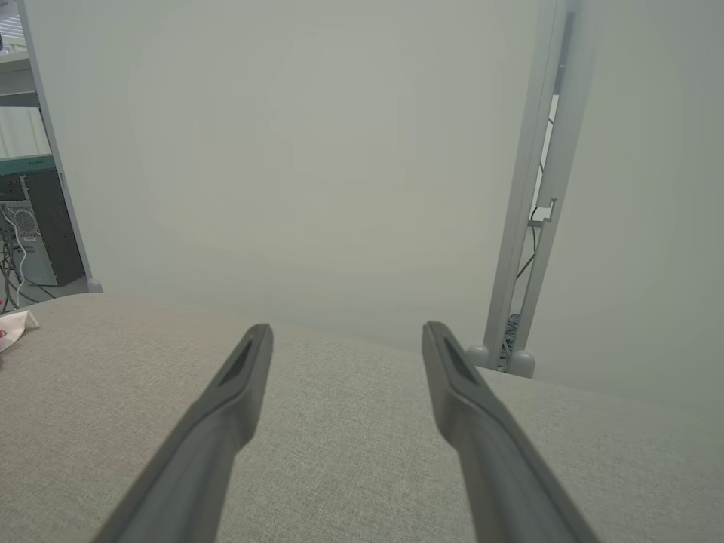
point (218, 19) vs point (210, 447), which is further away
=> point (218, 19)
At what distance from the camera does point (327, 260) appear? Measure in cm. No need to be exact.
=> 69 cm
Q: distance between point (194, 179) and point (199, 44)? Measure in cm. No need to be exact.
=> 24 cm
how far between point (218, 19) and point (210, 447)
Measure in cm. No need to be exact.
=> 74 cm
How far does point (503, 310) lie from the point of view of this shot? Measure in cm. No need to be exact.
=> 63 cm
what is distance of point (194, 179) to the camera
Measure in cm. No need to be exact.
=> 72 cm
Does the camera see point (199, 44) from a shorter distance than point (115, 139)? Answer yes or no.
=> yes
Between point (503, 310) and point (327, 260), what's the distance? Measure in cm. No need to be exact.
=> 31 cm
